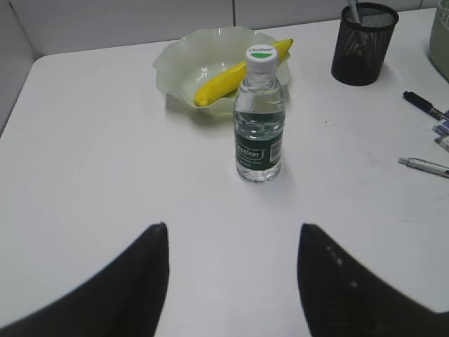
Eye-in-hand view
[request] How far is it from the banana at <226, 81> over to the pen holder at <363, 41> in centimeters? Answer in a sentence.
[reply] The real-world distance between the banana at <226, 81> and the pen holder at <363, 41> is approximately 21.0 cm.
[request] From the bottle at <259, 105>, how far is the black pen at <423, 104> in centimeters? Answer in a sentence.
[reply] The distance separating the bottle at <259, 105> and the black pen at <423, 104> is roughly 30.9 cm.
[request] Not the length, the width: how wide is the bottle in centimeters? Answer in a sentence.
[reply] From the image, the width of the bottle is estimated at 5.4 cm.
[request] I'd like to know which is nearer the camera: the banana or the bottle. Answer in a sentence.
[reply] In this photo, of the banana and the bottle, the one closer to the camera is the bottle.
